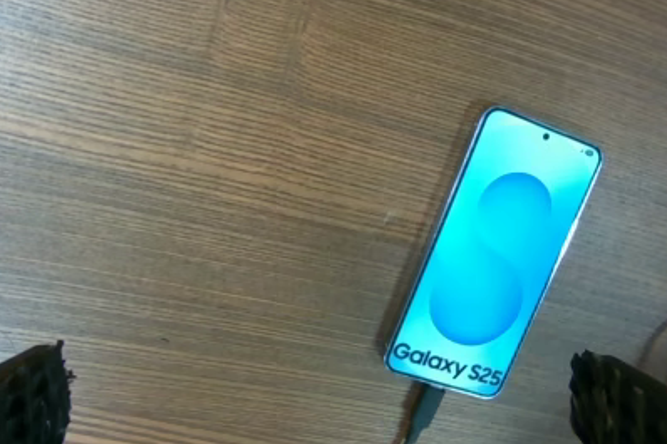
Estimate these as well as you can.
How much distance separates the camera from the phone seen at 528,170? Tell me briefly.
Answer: The camera is 27.3 centimeters from the phone seen at 528,170.
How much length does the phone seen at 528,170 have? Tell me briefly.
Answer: Maybe 14.6 centimeters.
